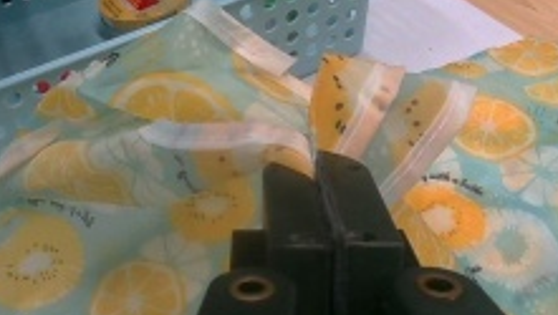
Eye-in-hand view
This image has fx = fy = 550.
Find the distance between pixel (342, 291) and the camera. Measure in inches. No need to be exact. approximately 3 in
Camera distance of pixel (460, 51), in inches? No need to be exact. approximately 15 in
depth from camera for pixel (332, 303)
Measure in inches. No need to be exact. approximately 3 in
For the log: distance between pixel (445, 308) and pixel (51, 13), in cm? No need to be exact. approximately 45 cm
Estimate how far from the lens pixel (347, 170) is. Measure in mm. approximately 111 mm
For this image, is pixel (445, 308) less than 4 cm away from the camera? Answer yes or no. no
